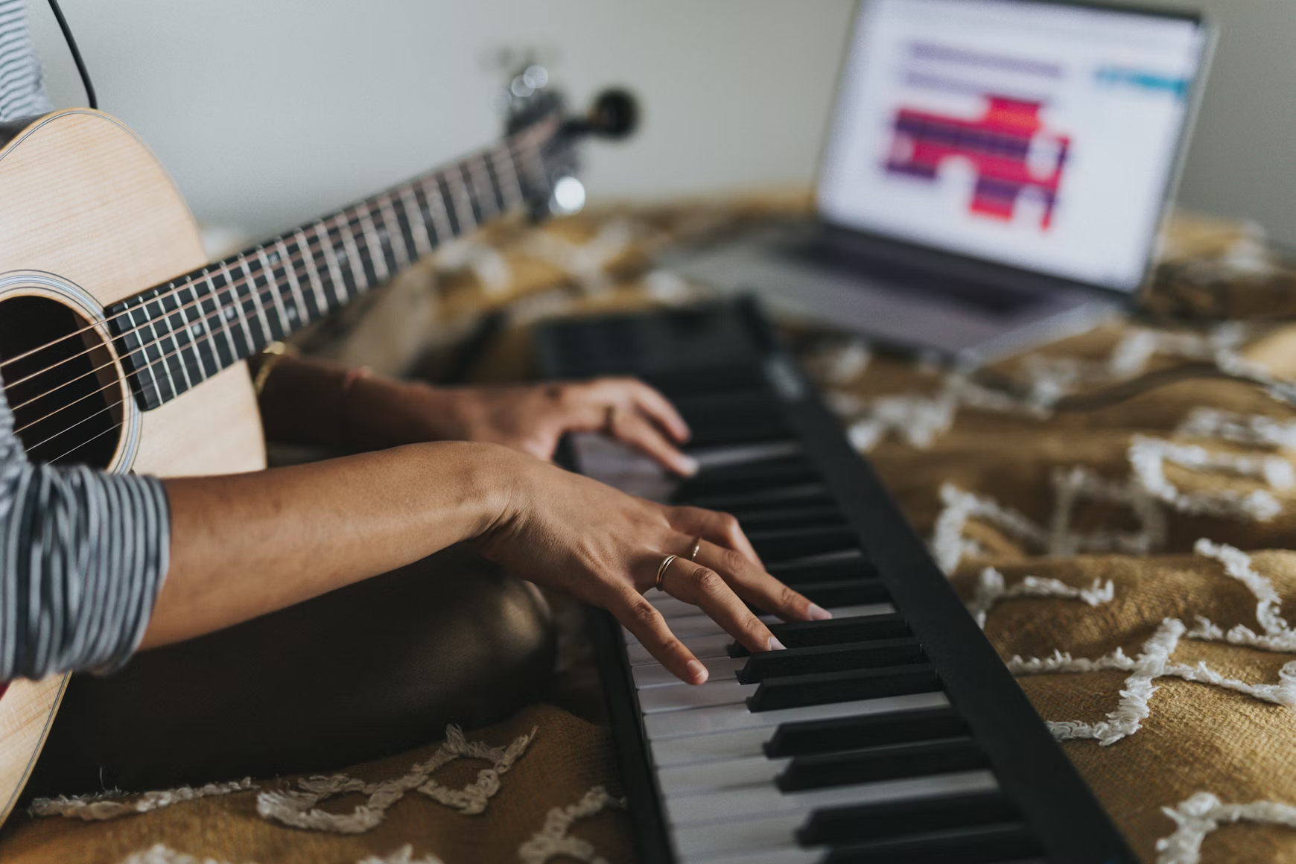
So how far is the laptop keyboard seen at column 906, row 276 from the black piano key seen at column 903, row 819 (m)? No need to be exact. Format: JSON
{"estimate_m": 0.66}
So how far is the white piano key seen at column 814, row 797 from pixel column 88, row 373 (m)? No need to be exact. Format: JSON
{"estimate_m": 0.38}
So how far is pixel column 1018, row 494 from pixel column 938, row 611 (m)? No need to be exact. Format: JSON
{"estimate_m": 0.21}
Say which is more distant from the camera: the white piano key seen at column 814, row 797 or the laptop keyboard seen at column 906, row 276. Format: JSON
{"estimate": "laptop keyboard"}
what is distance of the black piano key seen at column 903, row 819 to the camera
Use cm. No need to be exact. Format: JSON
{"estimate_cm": 57}
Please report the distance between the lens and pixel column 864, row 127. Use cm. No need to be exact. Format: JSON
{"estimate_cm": 120}
